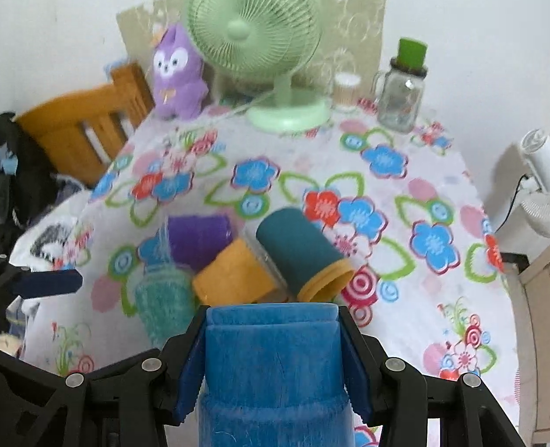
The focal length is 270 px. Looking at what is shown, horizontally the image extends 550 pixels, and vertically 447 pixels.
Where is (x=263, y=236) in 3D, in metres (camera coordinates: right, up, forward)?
(-0.013, -0.015, 0.303)

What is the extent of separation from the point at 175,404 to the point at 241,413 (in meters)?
0.02

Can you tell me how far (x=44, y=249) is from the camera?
0.46m

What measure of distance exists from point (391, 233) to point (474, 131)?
0.53 m

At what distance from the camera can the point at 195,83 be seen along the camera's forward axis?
1.666 feet

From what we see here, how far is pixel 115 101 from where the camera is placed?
1.892 feet

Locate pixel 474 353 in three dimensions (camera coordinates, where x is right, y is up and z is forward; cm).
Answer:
(24.1, -15.0, 22.9)

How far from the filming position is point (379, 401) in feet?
0.20

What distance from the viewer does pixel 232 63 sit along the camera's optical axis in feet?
1.20

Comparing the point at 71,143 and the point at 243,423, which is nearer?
the point at 243,423

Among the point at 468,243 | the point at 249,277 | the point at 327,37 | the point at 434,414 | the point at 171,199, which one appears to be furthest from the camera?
the point at 327,37

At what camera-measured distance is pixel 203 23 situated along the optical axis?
314mm

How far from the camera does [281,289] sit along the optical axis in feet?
0.98

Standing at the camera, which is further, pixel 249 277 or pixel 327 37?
pixel 327 37

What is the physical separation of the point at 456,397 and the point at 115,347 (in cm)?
34.7

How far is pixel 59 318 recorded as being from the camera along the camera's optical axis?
0.29 m

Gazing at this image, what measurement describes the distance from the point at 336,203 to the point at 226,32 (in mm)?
298

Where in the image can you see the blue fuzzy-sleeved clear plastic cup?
(275, 405)
